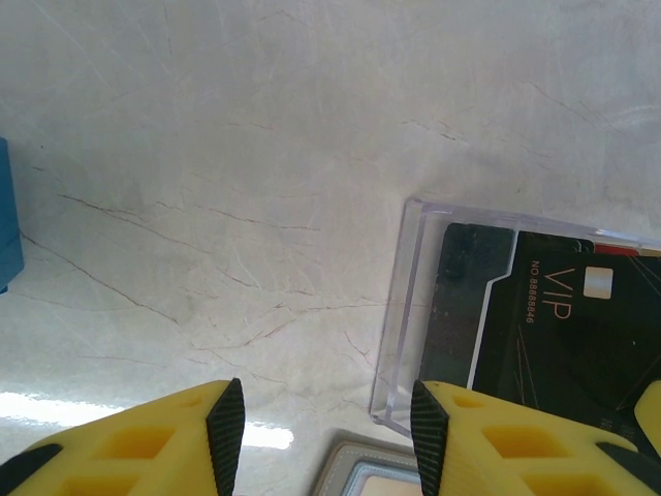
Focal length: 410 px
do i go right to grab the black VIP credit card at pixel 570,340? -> Yep
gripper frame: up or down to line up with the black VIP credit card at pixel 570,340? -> It's down.
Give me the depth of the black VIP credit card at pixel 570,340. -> Maybe 0.144 m.
